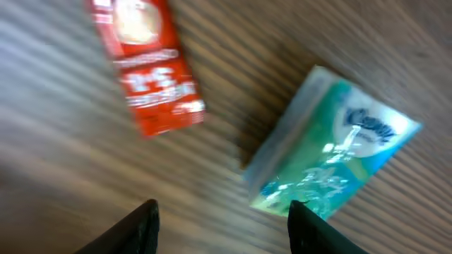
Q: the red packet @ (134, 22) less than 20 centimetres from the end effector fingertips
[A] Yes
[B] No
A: A
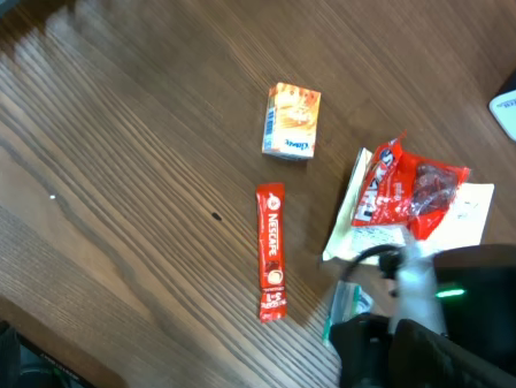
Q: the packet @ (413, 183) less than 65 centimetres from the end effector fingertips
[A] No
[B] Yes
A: B
